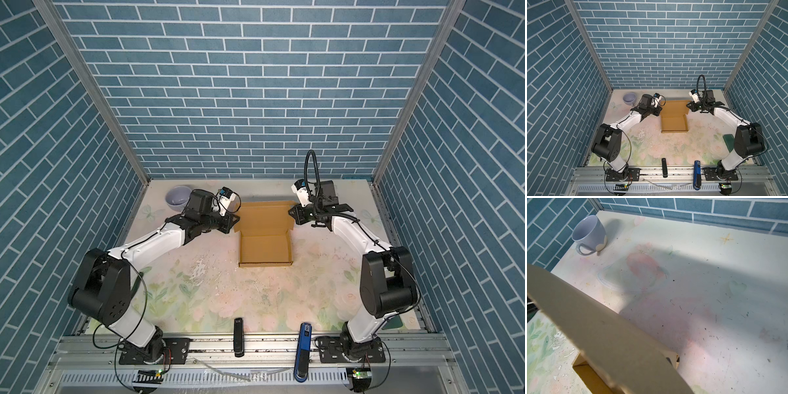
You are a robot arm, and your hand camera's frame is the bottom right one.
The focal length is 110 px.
Q1. From this vantage point, how far off is the point at 528,368? I need it in cm. Digits only.
A1. 35.6

Q2. Of the point at 764,219 and the lilac mug at 590,234, which one is farther from the camera?
A2. lilac mug at 590,234

Q3. How far back from the lens is the point at 680,318? I need it in cm. Digits only.
A3. 26.1

Q4. Is the separation between the point at 540,337 and the camera under 80 centimetres?
A4. Yes.

Q5. what's the gap in depth from the point at 664,264 to the point at 641,205
I need it in cm. Digits only.
A5. 14.2

Q6. what depth is the point at 723,364 at
I need it in cm. Digits only.
A6. 20.3

